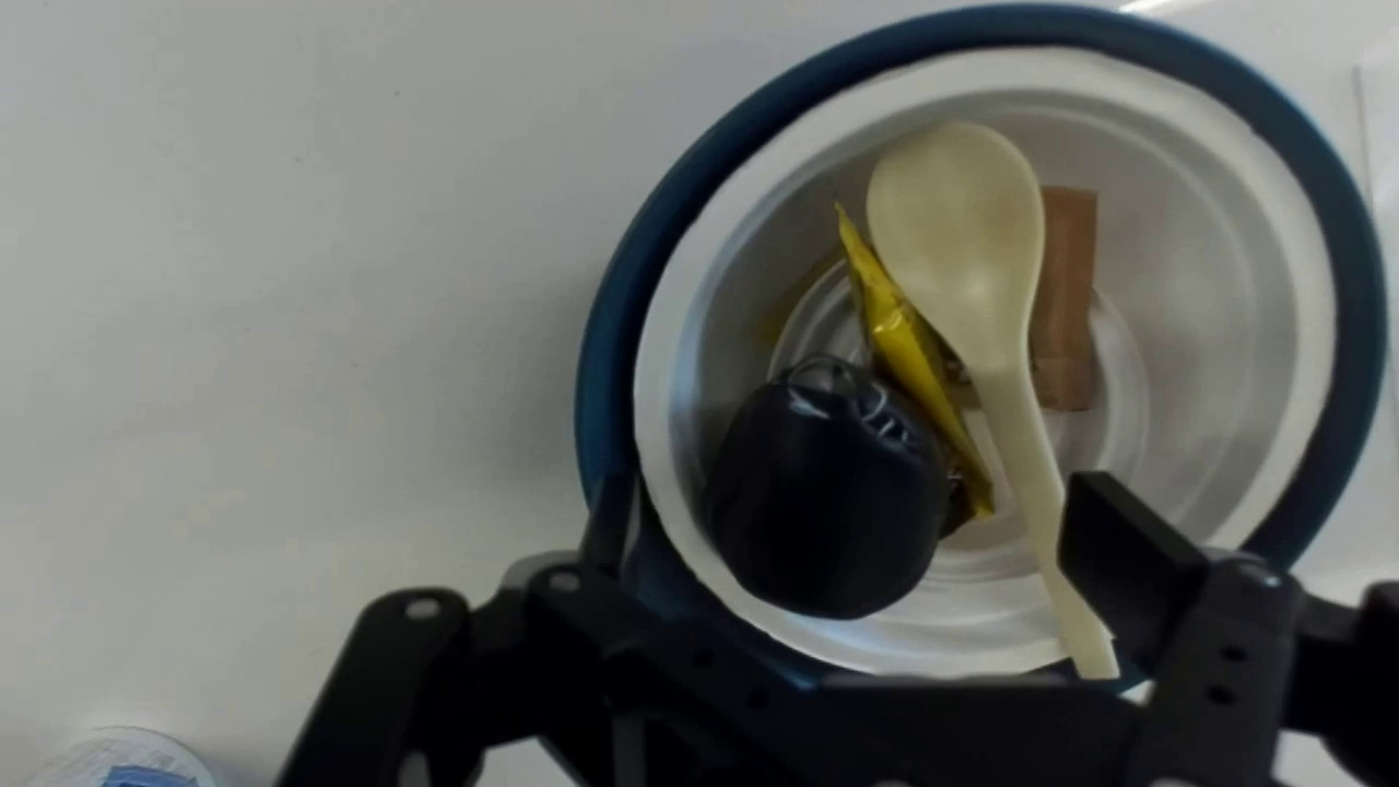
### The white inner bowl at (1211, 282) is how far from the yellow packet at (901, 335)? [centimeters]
~7.0 centimeters

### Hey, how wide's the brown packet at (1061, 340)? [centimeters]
~1.2 centimeters

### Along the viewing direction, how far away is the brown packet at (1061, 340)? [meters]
~0.192 meters

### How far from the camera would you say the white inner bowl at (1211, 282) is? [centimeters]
~18.0 centimeters

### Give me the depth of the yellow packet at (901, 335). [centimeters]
~18.3 centimeters

